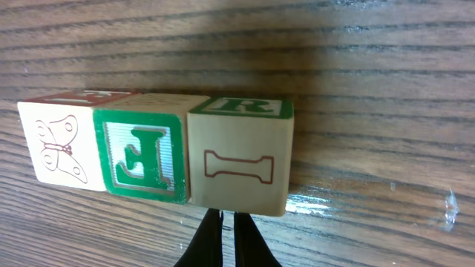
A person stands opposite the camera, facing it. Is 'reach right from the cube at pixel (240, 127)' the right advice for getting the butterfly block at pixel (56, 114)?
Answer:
yes
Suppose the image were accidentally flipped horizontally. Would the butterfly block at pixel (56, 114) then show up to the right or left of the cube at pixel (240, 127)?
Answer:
right
